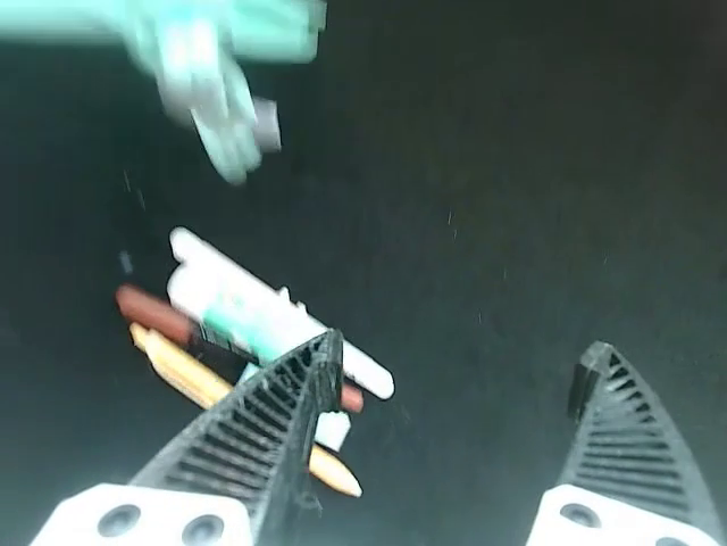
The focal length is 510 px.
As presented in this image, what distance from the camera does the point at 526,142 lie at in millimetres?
317

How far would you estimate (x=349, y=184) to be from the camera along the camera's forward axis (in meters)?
0.301

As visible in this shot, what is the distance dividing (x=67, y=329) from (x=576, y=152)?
308 mm

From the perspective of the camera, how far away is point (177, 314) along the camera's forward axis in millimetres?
276

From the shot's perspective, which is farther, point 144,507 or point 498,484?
point 498,484

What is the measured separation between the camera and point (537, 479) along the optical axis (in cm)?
28.5

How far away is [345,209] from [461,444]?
14.6 cm

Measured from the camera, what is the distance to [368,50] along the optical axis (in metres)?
0.318

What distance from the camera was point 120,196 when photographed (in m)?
0.286

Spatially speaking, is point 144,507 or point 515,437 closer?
point 144,507

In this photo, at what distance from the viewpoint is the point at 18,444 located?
265mm

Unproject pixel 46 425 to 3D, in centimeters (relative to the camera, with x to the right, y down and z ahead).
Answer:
(-16.1, 8.3, 26.7)

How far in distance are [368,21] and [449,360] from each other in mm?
213

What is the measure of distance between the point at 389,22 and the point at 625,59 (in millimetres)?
154

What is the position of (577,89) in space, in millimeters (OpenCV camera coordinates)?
(138, -110, 326)

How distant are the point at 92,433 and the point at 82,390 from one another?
0.075 ft

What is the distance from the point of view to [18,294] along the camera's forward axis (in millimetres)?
273

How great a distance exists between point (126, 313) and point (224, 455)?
20.8 cm

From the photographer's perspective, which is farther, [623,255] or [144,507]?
[623,255]

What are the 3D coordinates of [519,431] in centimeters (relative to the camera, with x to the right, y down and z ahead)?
(9.0, 9.3, 28.9)

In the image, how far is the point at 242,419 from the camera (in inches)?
3.93
